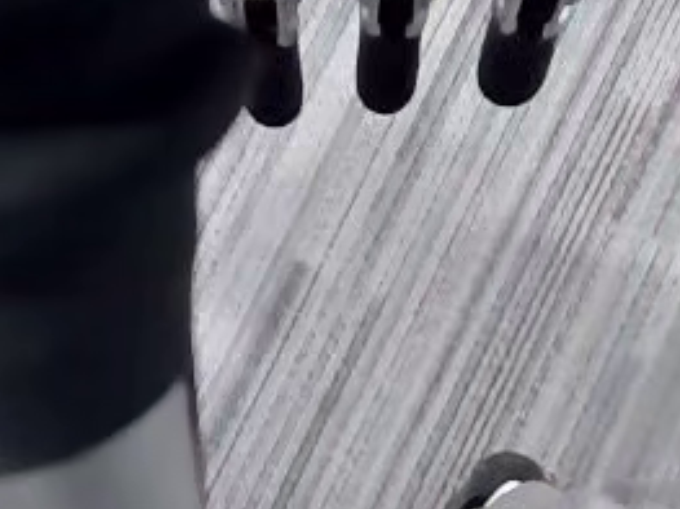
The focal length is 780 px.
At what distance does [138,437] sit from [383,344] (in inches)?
20.73

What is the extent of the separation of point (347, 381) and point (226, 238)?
14.9 centimetres

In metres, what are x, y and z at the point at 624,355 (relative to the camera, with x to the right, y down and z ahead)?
(0.201, 0.071, 0.559)

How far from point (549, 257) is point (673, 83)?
157mm

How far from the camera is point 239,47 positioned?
0.064m

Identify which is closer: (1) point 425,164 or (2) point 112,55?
(2) point 112,55

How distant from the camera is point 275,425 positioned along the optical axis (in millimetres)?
601

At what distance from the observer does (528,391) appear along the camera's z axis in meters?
0.568

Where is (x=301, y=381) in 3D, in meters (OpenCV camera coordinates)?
(-0.030, 0.096, 0.601)

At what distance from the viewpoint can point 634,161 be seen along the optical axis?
570 millimetres

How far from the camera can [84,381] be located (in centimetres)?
6.5

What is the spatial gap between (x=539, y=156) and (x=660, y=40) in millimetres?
125

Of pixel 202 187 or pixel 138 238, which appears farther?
pixel 202 187

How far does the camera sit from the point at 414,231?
1.956 ft

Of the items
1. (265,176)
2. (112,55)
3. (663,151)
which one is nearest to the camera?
(112,55)

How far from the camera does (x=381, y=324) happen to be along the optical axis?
1.947ft

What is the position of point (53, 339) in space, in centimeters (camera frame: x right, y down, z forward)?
(-2.3, 0.7, 6.2)

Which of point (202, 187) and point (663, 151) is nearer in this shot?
point (663, 151)

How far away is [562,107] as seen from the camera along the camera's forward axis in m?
0.584

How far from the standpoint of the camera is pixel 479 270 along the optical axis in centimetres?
58.3

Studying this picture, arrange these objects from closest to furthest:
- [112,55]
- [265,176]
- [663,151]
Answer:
[112,55] < [663,151] < [265,176]
